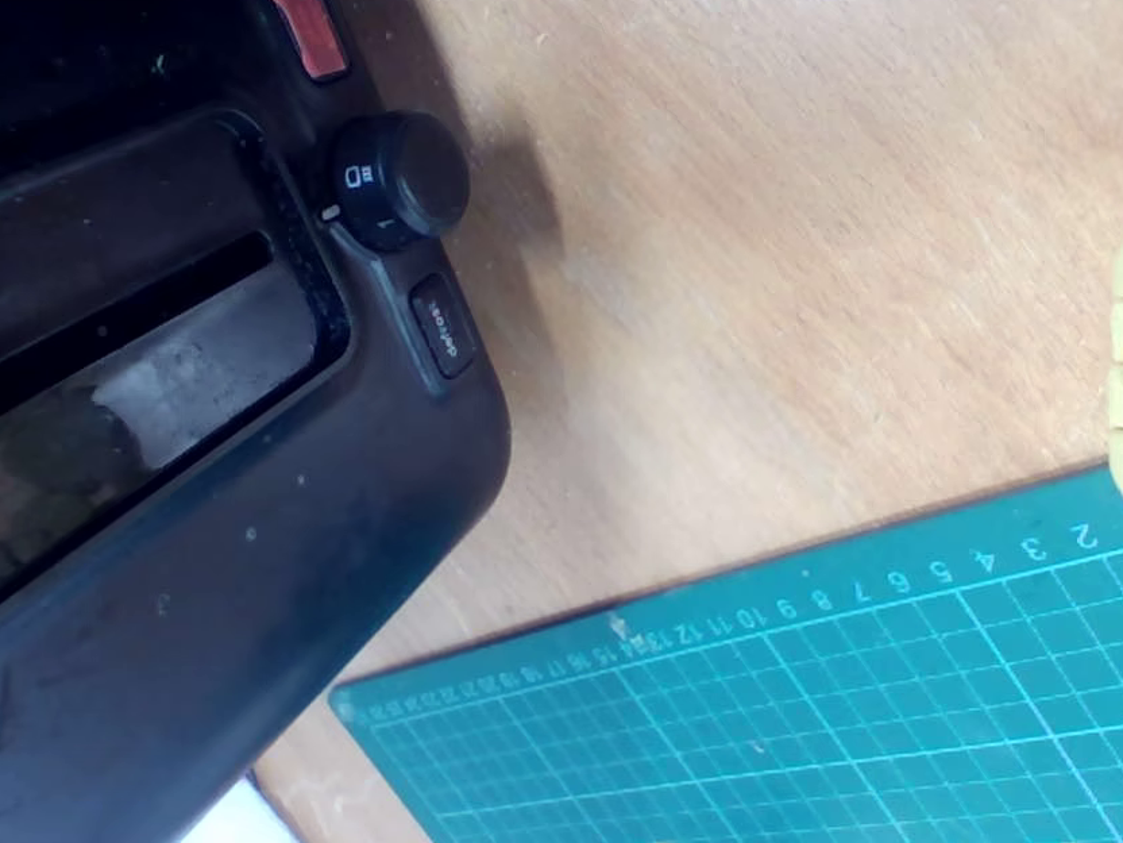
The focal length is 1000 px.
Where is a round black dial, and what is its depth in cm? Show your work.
Position in the image: (400, 180)
Endpoints: (387, 112), (411, 244)
Size in the image = √((411 - 387)² + (244 - 112)²) = 134 px
Actual size ≈ 3.6 cm
Distance = focal length · actual size / size in the image = 1000 · 3.6 / 134 = 26.9 cm
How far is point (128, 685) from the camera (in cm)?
20.9
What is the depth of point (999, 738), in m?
0.330
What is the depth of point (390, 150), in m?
0.270
